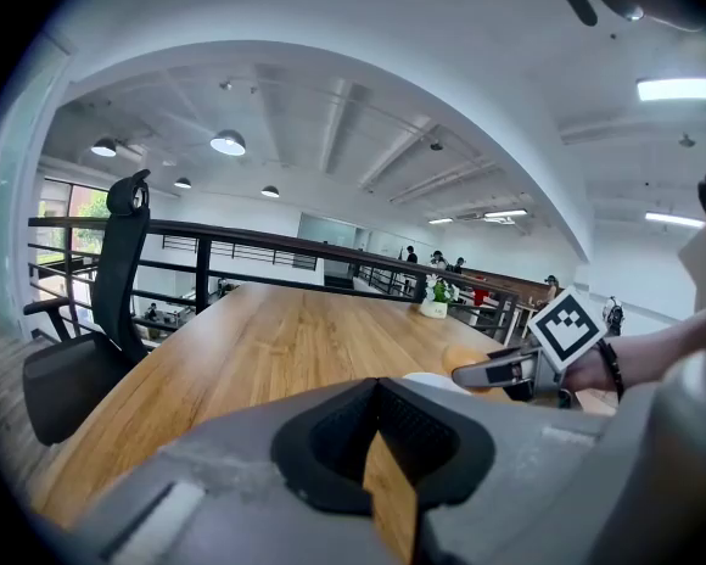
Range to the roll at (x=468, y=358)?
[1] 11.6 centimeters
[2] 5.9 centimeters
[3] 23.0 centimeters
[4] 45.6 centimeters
3
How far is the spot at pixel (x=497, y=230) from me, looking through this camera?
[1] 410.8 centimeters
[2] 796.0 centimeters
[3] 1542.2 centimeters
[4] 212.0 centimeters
1
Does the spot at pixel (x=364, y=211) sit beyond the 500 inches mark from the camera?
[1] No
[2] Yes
1
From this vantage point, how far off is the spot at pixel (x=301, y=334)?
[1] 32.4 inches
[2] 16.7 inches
2
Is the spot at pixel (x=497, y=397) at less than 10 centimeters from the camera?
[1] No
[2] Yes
1
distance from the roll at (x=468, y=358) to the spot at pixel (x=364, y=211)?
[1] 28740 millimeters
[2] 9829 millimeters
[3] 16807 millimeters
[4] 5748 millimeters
4
